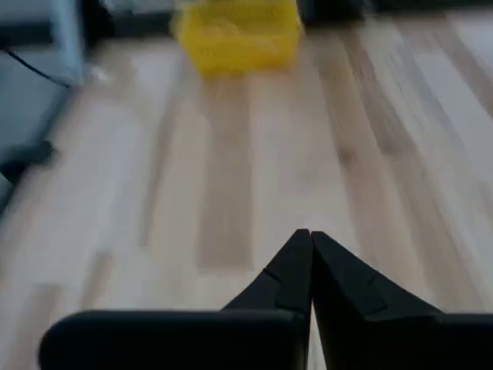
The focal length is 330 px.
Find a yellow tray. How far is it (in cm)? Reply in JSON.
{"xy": [236, 35], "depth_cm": 40.9}
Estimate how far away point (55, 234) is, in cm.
29.7
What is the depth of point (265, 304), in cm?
6.1
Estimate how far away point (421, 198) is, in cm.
29.8
